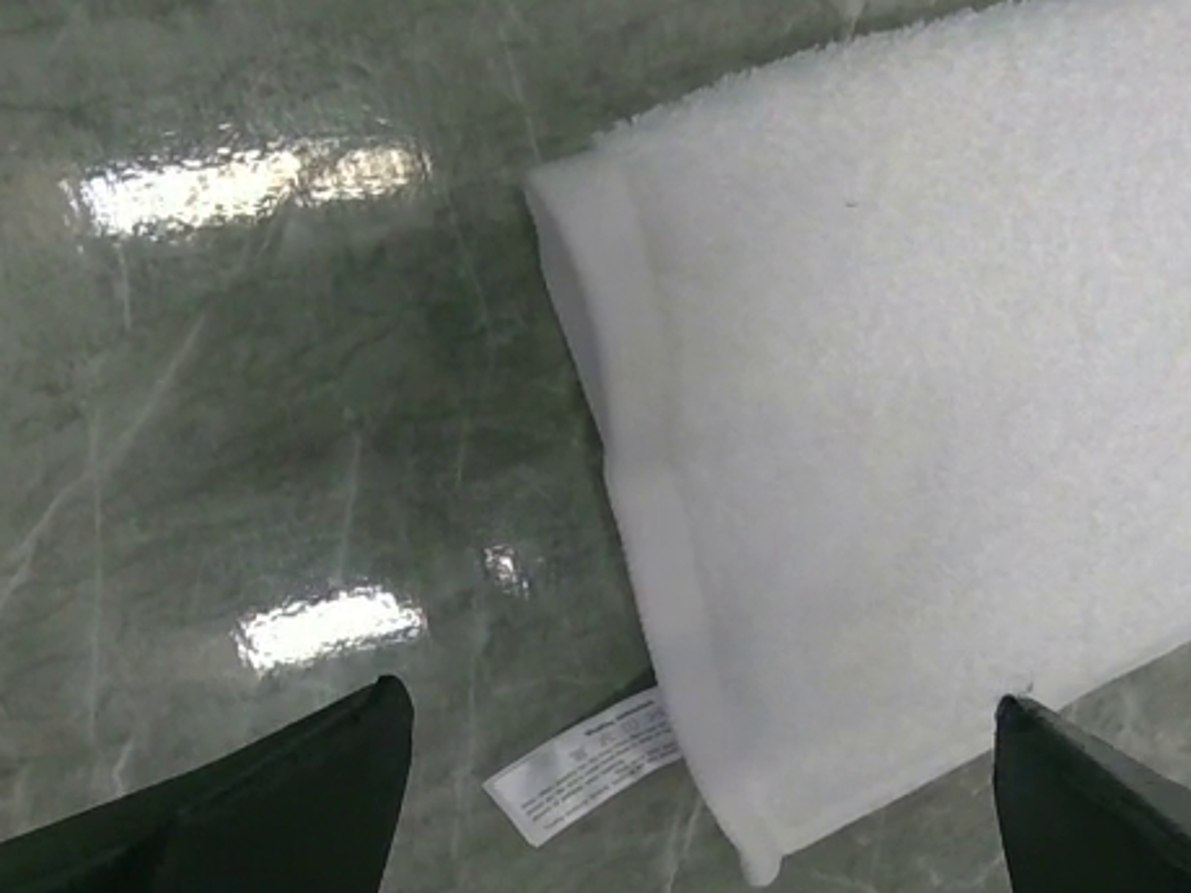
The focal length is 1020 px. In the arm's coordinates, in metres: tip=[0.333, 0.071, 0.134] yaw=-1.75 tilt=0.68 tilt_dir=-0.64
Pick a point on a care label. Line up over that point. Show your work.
Care label: at (583, 767)
Where the gripper would land: (556, 533)
Error right in the picture ≈ 0.005 m
Error up in the picture ≈ -0.068 m
Picture right, in the arm's axes = (cos(yaw), sin(yaw)) = (cos(-1.75), sin(-1.75)) = (-0.178, -0.984)
Picture up, in the arm's axes = (-sin(yaw), cos(yaw)) = (0.984, -0.178)
Move = error right × picture right + error up × picture up = 0.005 × (-0.178, -0.984) + (-0.068) × (0.984, -0.178) = (-0.068, 0.007) m
New position = tip + move = (0.333, 0.071) + (-0.068, 0.007) = (0.265, 0.078) m
Length of the move = √((-0.068)² + 0.007²) = 0.068 m
Lined up before moving (within 0.02 m)? 0.068 ≥ 0.02, so no
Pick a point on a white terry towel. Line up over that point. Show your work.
White terry towel: at (1016, 340)
Where the gripper would land: (556, 533)
Error right in the picture ≈ 0.132 m
Error up in the picture ≈ 0.048 m
Picture right, in the arm's axes = (cos(yaw), sin(yaw)) = (cos(-1.75), sin(-1.75)) = (-0.178, -0.984)
Picture up, in the arm's axes = (-sin(yaw), cos(yaw)) = (0.984, -0.178)
Move = error right × picture right + error up × picture up = 0.132 × (-0.178, -0.984) + 0.048 × (0.984, -0.178) = (0.024, -0.138) m
New position = tip + move = (0.333, 0.071) + (0.024, -0.138) = (0.357, -0.067) m
Length of the move = √(0.024² + (-0.138)²) = 0.140 m
Lined up before moving (within 0.02 m)? 0.140 ≥ 0.02, so no
